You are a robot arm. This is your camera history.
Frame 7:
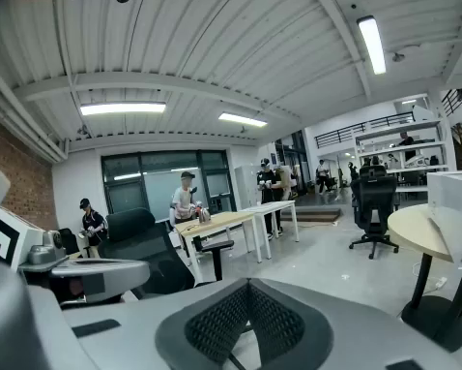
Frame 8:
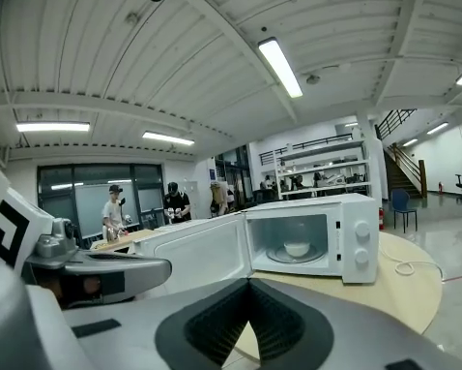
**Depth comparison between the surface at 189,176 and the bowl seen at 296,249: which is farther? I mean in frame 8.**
surface at 189,176

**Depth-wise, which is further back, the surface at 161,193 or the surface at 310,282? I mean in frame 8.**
surface at 161,193

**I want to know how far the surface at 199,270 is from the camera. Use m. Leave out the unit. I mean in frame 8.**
0.37

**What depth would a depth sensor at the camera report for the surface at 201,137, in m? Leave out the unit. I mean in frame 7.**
4.24

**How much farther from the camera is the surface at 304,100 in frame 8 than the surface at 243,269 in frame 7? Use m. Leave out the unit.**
0.85

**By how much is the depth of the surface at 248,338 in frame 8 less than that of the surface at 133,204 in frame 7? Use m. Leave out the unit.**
3.17

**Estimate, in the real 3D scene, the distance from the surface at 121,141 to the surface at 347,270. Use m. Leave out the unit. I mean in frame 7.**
4.74

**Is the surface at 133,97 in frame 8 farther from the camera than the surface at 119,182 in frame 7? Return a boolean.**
false

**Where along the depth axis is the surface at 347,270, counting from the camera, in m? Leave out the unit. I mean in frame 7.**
1.15

